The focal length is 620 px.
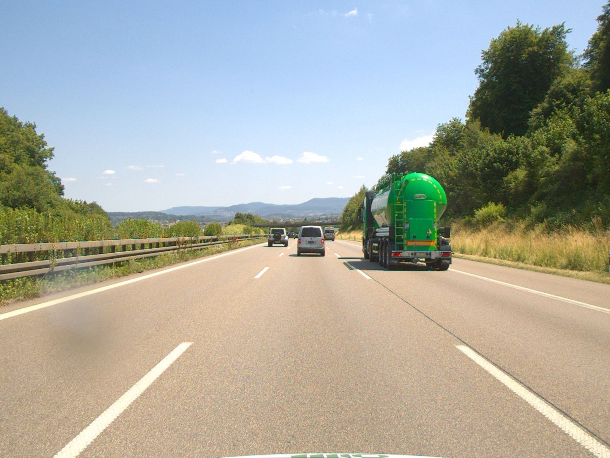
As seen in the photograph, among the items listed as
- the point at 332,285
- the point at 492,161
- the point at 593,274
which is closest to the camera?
the point at 332,285

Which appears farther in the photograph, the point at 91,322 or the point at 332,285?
the point at 332,285

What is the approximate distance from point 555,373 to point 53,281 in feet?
43.5

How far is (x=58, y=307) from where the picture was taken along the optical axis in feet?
39.5

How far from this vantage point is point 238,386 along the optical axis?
6.00 meters

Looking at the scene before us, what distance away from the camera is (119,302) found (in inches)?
507

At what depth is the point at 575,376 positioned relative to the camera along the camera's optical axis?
6.48m

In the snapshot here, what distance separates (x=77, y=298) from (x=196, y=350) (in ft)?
23.0

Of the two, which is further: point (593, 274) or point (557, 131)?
point (557, 131)

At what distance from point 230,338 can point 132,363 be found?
6.12 ft

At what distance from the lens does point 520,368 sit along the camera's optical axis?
6920 millimetres

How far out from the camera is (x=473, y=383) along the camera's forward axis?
6.27 meters

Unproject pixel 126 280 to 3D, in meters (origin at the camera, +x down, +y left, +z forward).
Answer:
(1.48, 5.37, 18.58)

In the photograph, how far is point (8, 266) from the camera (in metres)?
13.5

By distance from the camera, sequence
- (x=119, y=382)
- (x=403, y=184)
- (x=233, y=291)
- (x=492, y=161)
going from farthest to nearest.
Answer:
1. (x=492, y=161)
2. (x=403, y=184)
3. (x=233, y=291)
4. (x=119, y=382)

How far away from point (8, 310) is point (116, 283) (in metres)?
6.21

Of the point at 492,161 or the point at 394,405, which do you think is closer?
the point at 394,405

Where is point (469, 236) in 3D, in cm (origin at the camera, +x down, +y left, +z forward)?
(53, -1232, 4616)

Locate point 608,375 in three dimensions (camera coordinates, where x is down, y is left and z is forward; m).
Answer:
(1.49, -3.23, 6.54)

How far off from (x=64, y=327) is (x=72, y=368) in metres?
3.03

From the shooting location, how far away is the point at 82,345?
8.15m

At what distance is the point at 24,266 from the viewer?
14227 millimetres

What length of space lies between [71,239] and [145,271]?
4.63 m
